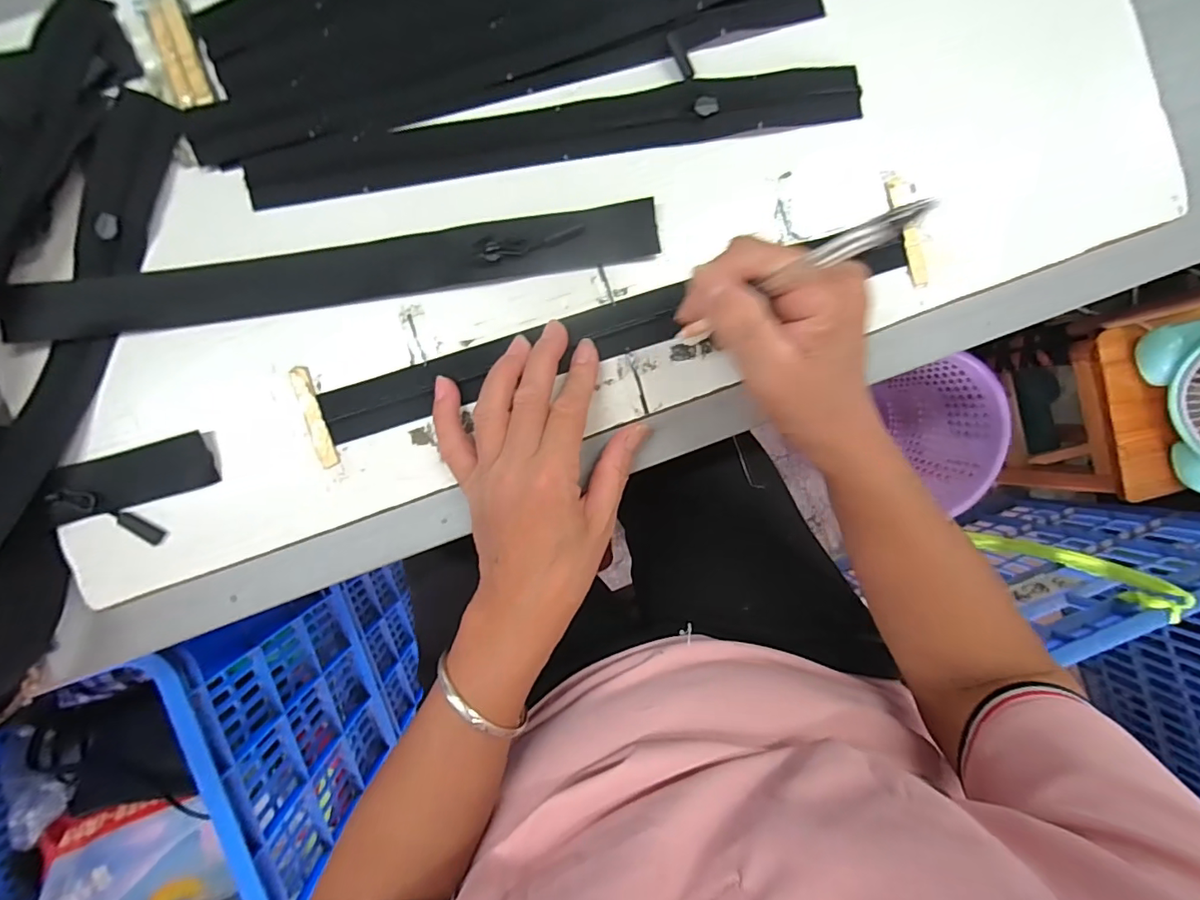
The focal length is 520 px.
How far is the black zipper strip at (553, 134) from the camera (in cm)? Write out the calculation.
Opposite edges: (247, 180), (859, 89)
Actual size ≈ 35.5 cm
Apparent size = √((859 - 247)² + (180 - 89)²) = 619 px
Depth = focal length × actual size / apparent size = 520 × 35.5 / 619 = 29.8 cm
